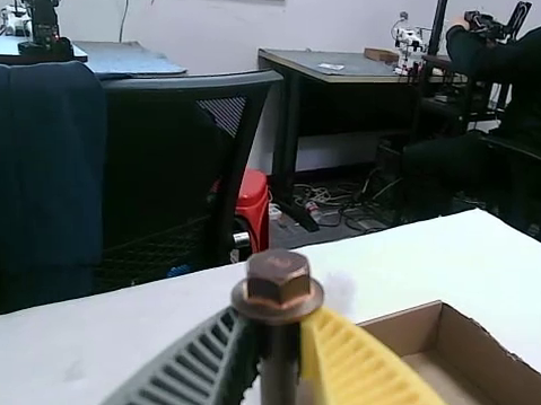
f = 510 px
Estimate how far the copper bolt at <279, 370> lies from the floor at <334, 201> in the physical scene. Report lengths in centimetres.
~198.1 centimetres
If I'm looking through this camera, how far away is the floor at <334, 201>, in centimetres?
207.6 centimetres from the camera.
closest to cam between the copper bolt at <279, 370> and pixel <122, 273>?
The copper bolt at <279, 370> is closest.
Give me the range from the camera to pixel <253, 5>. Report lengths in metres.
It's 1.872 metres away.
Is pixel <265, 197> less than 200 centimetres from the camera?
yes
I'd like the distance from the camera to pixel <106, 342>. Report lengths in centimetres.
Roughly 44.2 centimetres from the viewpoint.
